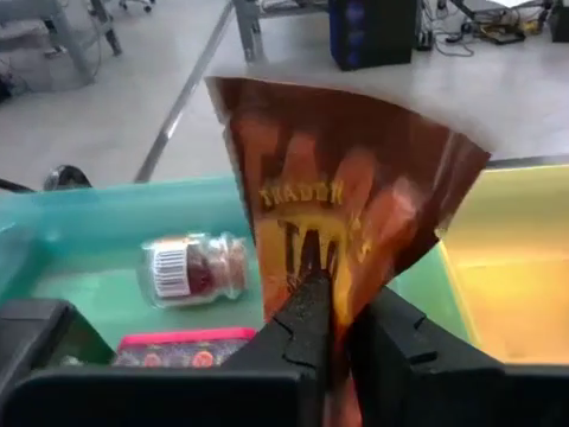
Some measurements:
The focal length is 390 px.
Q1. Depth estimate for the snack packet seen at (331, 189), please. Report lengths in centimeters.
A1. ~9.5 cm

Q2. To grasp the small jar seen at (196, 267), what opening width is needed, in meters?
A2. ~0.038 m

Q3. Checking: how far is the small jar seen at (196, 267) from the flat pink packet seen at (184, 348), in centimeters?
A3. ~5.5 cm

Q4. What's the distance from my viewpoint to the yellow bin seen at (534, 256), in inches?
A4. ~8.9 in

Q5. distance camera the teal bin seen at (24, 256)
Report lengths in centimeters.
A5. ~23.9 cm

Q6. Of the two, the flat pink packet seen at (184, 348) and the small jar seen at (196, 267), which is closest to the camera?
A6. The flat pink packet

